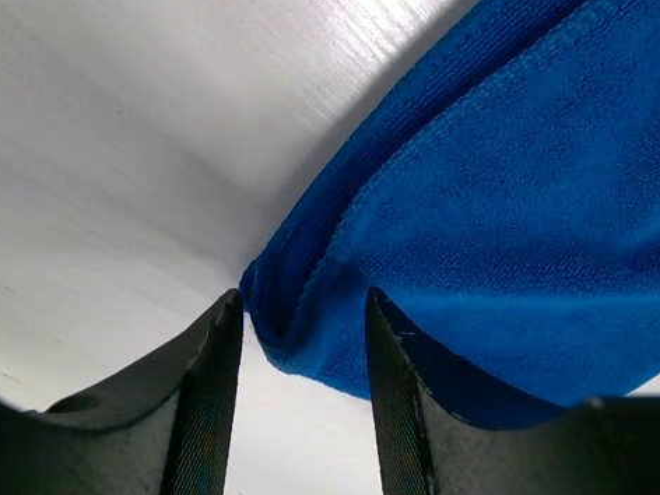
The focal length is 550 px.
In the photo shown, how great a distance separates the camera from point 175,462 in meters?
0.074

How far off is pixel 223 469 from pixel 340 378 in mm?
72

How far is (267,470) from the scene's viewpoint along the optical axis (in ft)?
0.772

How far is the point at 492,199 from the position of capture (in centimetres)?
15.6

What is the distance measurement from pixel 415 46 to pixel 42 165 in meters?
0.101

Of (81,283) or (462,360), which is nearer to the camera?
(462,360)

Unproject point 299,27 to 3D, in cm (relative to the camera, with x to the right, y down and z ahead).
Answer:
(-0.7, -5.2, 12.8)

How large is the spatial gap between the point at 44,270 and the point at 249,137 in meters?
0.074

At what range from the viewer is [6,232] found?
0.148 metres

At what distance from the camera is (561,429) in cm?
4.2

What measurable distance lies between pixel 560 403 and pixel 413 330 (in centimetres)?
13.2

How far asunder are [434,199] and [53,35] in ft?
0.339

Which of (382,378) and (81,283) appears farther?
(81,283)

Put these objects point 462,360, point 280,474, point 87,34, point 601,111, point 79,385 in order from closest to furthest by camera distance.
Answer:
point 462,360, point 87,34, point 601,111, point 79,385, point 280,474

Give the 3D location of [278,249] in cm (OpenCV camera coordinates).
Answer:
(-1.5, 0.1, 15.6)

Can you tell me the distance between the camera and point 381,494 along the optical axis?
0.856 ft

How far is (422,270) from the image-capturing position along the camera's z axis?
0.529 feet

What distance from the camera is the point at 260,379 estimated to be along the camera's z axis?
0.656ft

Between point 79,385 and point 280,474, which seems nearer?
point 79,385

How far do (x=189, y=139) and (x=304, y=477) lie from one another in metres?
0.167

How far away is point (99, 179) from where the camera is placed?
0.143m

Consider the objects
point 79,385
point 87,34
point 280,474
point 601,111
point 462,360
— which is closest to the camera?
point 462,360

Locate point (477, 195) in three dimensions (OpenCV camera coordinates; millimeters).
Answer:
(41, -15, 154)
